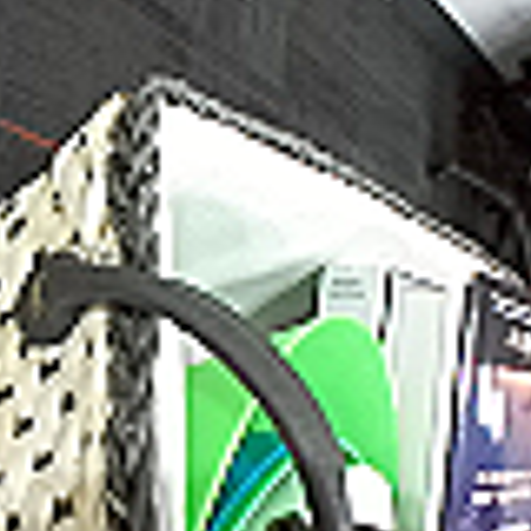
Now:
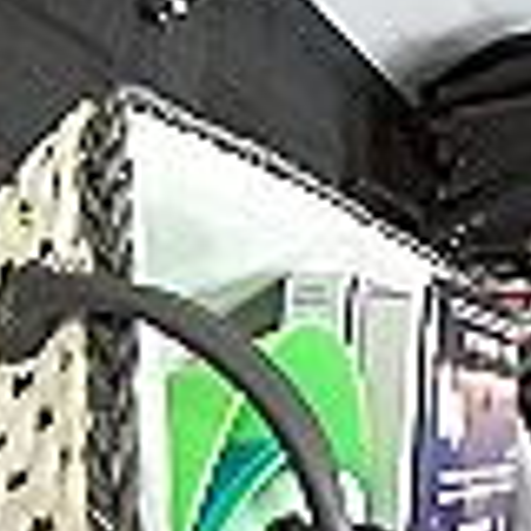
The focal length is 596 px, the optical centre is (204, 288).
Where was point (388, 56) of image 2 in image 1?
[485, 24]
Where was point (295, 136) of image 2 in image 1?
[381, 116]
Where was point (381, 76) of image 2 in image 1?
[474, 47]
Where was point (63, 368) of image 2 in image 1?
moved
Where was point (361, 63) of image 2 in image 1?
[454, 32]
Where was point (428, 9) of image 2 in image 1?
out of view
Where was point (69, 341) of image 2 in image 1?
moved
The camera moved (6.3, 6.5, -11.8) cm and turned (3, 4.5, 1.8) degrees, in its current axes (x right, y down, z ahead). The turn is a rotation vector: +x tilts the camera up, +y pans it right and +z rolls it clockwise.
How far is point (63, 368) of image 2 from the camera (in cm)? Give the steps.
In image 1: it moved, so can't triangulate
Estimated depth ≈ 15.8 cm
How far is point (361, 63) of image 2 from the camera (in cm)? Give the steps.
In image 1: (454, 32)
Lens distortion: small
With the camera's turn undone = (454, 32) rotated by (-3, -4.5, -1.8) degrees = (389, 68)
Parallax in x = 389 - 361 = 28 px
Pixels from centre = 389 - 204 = 185 px
Depth = (focal length * move right - pixels from centre * move ahead) / parallax = (596 * 6.3 - 185 * (-11.8)) / 28 = (3754.8 - (-2183)) / 28 = 5937.8 / 28 = 212.1 cm
